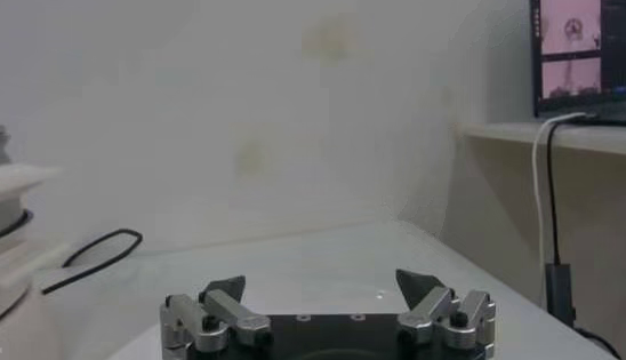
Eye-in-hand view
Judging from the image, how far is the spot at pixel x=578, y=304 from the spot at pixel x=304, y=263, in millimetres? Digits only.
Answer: 689
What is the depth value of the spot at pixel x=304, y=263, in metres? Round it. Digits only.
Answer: 0.54
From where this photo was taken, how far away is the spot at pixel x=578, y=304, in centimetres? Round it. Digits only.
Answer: 83
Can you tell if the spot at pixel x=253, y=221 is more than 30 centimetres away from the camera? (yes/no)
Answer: Yes.
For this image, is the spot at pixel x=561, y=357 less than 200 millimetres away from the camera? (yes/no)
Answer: No.
